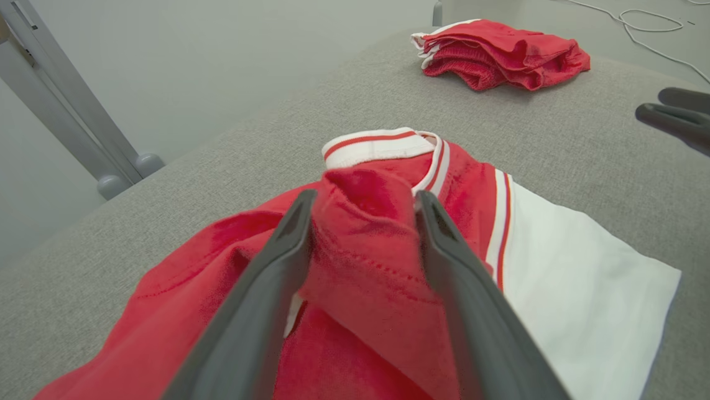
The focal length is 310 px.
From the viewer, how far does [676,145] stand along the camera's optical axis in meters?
0.26

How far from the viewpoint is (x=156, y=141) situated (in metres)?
0.54

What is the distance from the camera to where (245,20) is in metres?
0.55

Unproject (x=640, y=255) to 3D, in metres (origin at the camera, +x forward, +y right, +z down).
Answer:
(0.193, 0.187, 0.037)

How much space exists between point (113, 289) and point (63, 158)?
40.0cm

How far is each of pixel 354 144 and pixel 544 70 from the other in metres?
0.28

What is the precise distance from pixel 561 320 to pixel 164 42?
0.62 meters

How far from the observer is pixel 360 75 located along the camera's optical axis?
1.278ft

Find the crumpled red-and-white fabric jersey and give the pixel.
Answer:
(364,269)

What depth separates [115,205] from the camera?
27.0 cm

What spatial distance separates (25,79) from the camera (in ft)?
1.23

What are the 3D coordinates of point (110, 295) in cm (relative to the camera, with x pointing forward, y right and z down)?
(19.7, -16.0, 6.3)

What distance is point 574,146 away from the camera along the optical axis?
0.867ft

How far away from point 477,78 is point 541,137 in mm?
101

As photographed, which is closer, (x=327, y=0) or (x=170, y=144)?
(x=170, y=144)

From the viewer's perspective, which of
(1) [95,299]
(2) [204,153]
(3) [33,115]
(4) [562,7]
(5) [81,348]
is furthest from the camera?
(4) [562,7]

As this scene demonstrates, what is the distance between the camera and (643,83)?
33.6cm
